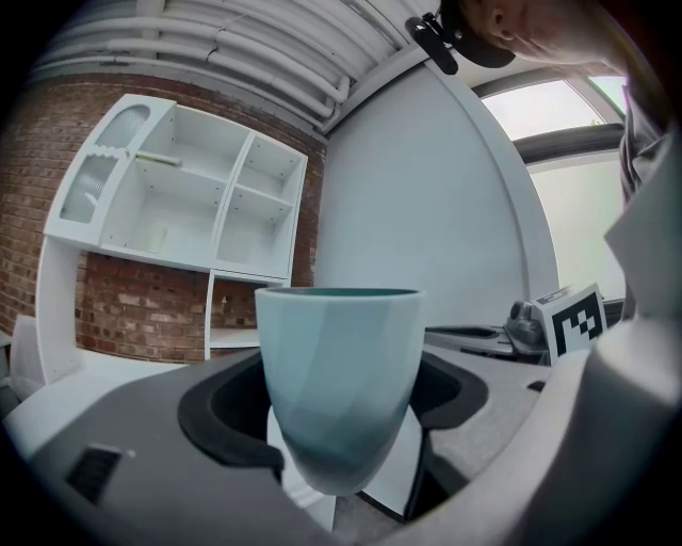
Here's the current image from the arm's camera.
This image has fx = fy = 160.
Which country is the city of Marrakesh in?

Marrakesh is in Morocco.

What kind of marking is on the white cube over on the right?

It has a black and white blocky square marker, like a printed tag.

Which is nearer to us in this shot, the surface at (197, 342) or the surface at (401, 380)?

The surface at (401, 380).

What's the distance to the cup at (339, 353) from the camera position in inches?

~2.1 inches.

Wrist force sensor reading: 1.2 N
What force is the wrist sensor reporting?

1.2 N

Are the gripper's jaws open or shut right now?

They are open, with a gap between them where the cup is.

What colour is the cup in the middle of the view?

Pale blue-green

